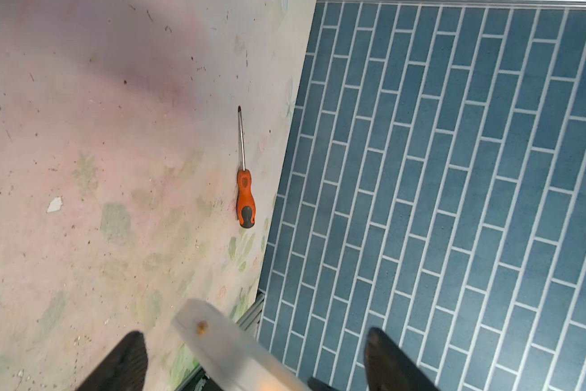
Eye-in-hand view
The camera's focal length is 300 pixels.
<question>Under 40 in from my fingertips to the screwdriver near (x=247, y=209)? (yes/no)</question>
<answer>yes</answer>
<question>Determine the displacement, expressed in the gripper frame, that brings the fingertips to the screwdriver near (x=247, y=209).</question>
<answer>left by 0.1 in, down by 7.9 in and forward by 14.5 in</answer>
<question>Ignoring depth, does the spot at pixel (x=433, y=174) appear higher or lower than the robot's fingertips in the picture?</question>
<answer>higher</answer>
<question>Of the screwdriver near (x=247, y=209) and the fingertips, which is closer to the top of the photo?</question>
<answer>the screwdriver near (x=247, y=209)</answer>
